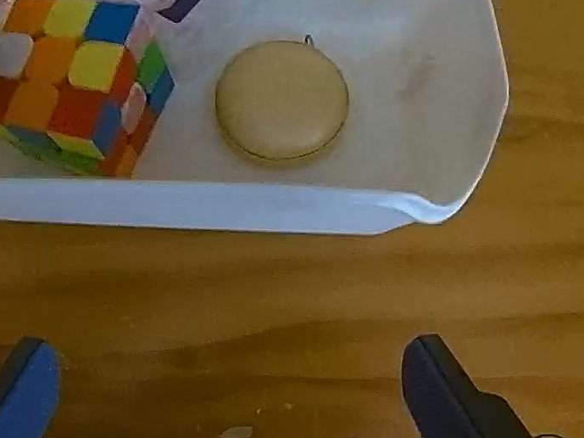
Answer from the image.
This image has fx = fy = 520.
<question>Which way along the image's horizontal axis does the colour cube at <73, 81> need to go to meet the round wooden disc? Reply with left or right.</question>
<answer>right</answer>
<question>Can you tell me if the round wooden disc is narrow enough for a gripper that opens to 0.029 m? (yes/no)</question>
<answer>no</answer>
